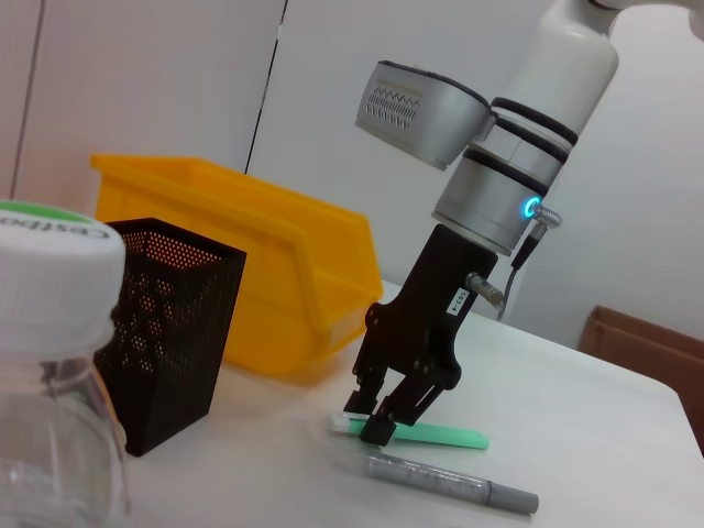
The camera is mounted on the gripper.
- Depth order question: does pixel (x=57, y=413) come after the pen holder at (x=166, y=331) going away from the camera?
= Nope.
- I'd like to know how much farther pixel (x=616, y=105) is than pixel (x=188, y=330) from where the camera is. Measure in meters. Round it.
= 1.96
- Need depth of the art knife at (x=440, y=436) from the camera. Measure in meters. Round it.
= 0.47
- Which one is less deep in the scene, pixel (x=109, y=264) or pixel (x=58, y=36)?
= pixel (x=109, y=264)
